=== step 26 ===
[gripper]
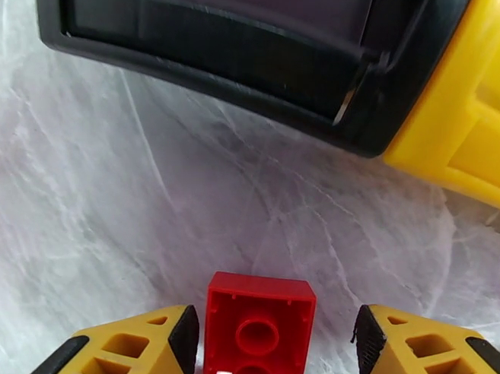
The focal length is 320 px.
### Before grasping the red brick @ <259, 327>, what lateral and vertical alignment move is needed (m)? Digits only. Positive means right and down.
[-0.007, 0.001]

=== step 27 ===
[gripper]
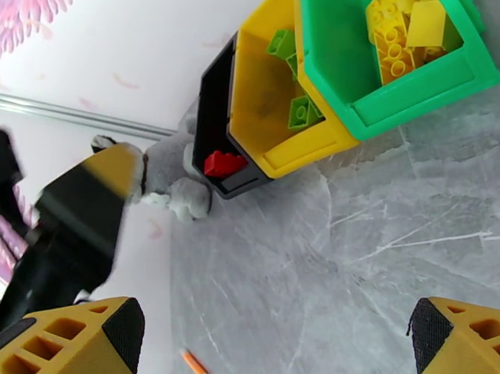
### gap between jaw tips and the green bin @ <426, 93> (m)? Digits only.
0.159

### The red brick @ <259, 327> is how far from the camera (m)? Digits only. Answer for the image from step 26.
0.088

